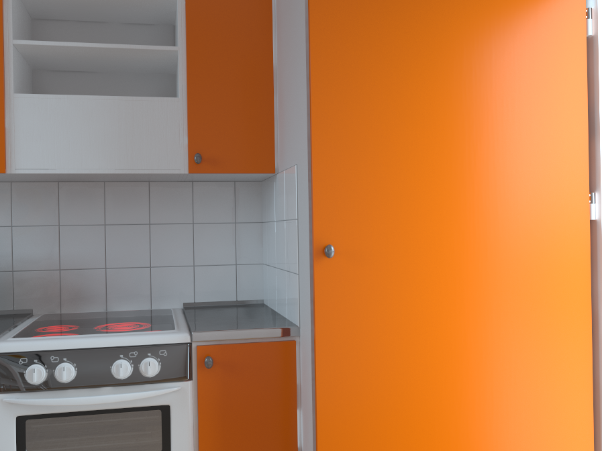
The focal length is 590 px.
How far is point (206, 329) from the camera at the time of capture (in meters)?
1.98

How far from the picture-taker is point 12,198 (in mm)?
2420

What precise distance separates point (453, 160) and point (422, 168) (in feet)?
0.33

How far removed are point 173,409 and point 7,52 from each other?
1391 millimetres

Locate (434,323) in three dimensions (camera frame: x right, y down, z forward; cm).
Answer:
(40, 30, 182)

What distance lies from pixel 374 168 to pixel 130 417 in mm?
1104

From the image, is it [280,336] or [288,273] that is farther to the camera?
[288,273]

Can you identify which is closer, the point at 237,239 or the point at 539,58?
the point at 539,58

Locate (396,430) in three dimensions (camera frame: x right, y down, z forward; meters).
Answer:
(0.29, 0.62, 1.80)

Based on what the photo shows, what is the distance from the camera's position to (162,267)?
2.56 meters

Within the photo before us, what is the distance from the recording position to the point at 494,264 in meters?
1.85

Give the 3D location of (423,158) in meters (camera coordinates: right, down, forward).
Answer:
(0.37, -0.20, 1.82)

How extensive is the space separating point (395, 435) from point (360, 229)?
0.63 meters

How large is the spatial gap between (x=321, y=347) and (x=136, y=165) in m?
1.00

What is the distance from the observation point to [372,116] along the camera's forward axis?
1.80 metres

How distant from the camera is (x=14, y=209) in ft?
7.94

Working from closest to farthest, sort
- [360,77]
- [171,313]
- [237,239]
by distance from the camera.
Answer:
[360,77], [171,313], [237,239]

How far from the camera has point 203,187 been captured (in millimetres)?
2608

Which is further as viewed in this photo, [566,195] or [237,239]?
[237,239]

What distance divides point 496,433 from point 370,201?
2.66 feet

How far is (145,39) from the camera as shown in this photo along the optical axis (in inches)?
101

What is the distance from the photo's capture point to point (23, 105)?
83.2 inches

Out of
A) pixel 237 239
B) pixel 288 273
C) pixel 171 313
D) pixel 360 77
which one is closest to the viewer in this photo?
pixel 360 77
